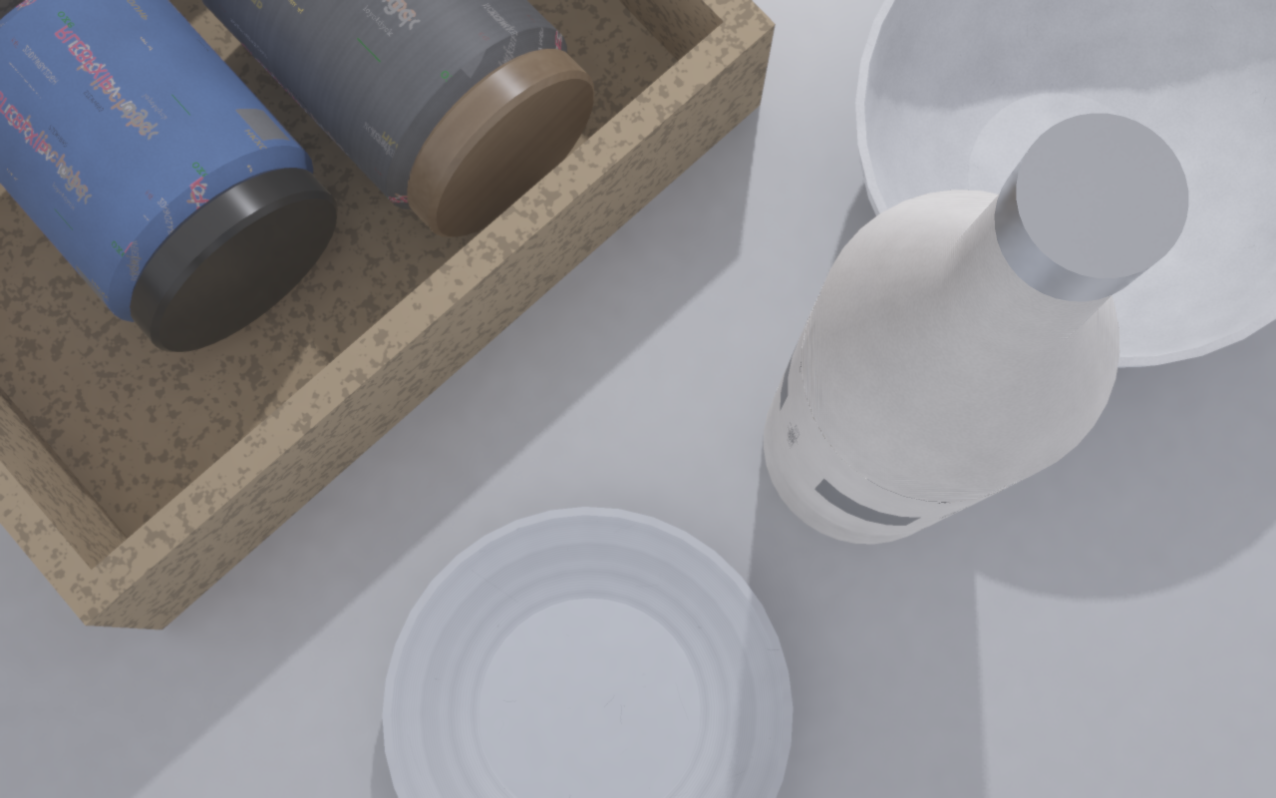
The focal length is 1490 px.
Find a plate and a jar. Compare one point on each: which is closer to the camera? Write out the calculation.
Plate: pixel (587, 669), depth ≈ 53.9 cm
Jar: pixel (155, 168), depth ≈ 48.4 cm
Comparison: 48.4 < 53.9
Closer: jar
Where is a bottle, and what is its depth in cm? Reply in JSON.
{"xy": [971, 334], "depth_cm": 31.8}
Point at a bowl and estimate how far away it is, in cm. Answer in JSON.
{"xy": [1077, 57], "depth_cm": 57.3}
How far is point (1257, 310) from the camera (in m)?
0.504
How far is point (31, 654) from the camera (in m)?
0.547
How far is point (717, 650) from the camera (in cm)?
53.4
